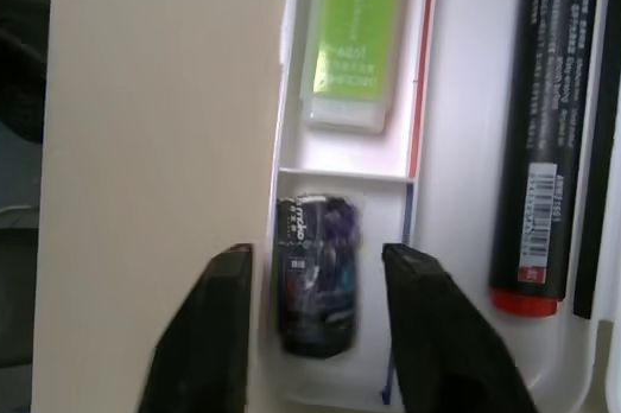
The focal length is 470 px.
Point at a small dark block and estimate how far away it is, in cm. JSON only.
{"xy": [316, 277], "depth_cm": 12.5}
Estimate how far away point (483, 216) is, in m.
0.131
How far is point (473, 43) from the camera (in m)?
0.130
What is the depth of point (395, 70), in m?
0.132
